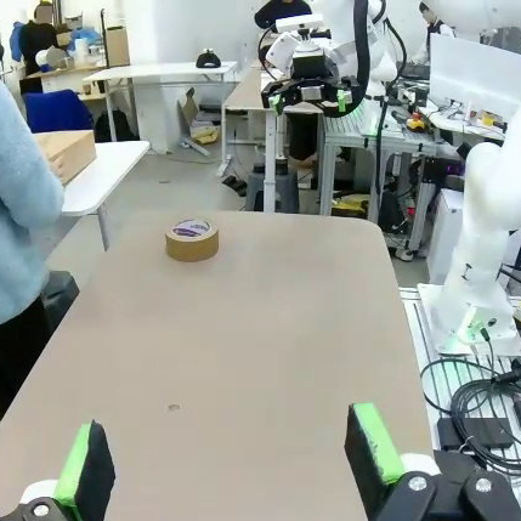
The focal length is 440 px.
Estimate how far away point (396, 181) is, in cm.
257.5
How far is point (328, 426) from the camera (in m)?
0.547
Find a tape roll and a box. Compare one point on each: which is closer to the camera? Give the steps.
Tape roll: at (191, 239), depth ≈ 85.2 cm
Box: at (74, 146), depth ≈ 131.8 cm
Depths: 85.2 < 131.8
Answer: tape roll
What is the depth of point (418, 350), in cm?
84.2
